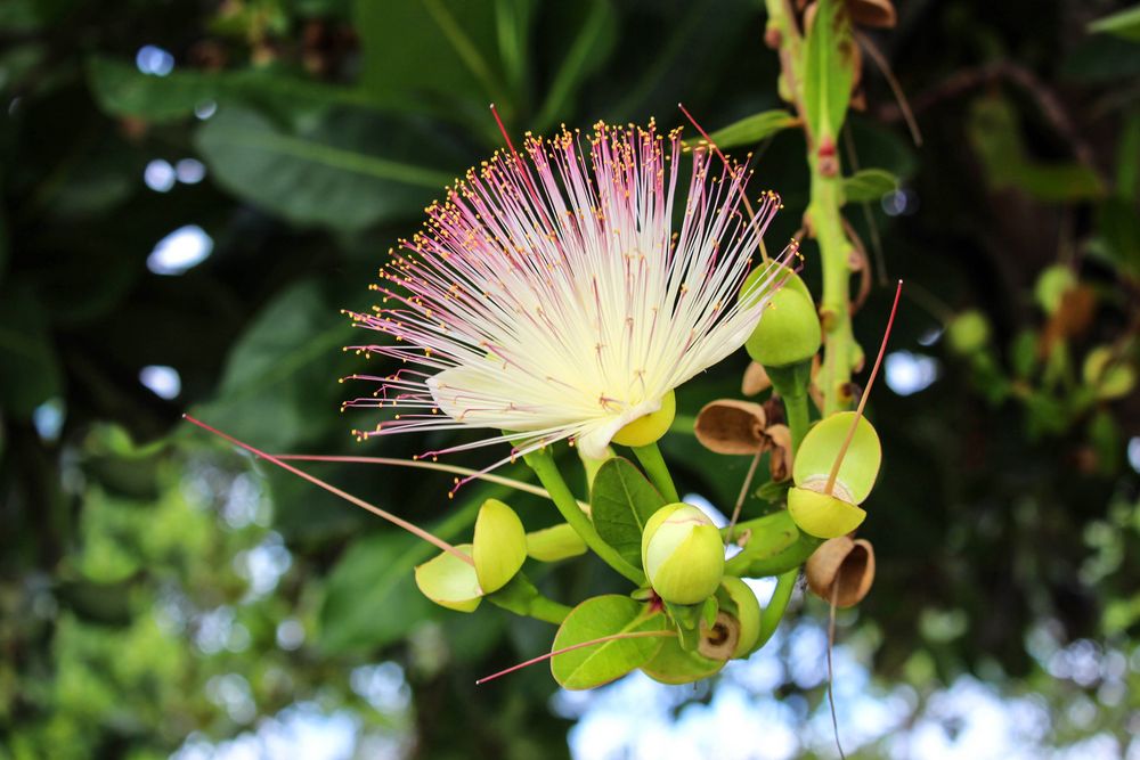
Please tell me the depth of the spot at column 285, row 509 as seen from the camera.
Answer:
roughly 81.7 centimetres
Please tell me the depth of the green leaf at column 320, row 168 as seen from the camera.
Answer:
roughly 80.4 centimetres
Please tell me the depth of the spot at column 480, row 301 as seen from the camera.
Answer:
roughly 46.4 centimetres
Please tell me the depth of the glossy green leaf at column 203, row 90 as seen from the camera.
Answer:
roughly 77.2 centimetres
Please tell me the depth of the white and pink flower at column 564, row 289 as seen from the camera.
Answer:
roughly 45.4 centimetres
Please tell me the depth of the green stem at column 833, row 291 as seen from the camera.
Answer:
roughly 46.3 centimetres
